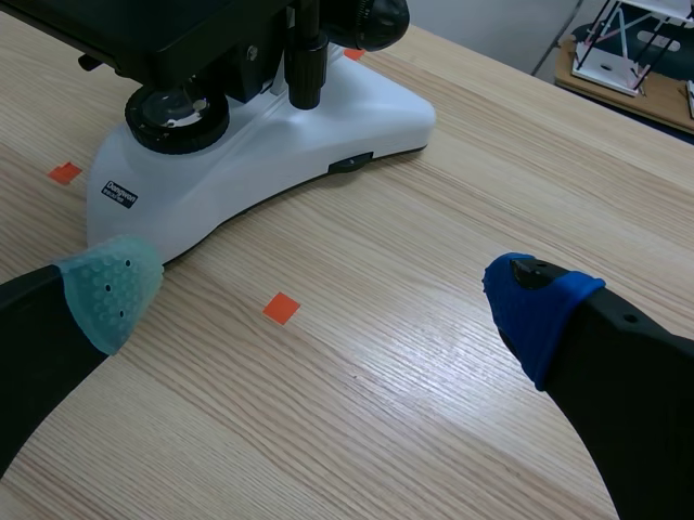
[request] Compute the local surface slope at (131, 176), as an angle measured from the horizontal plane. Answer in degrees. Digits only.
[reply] 22
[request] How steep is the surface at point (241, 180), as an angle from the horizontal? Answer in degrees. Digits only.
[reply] 85
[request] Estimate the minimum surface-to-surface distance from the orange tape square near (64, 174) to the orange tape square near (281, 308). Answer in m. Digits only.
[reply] 0.196
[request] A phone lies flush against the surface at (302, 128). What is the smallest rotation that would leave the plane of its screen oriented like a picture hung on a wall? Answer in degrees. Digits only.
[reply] 62
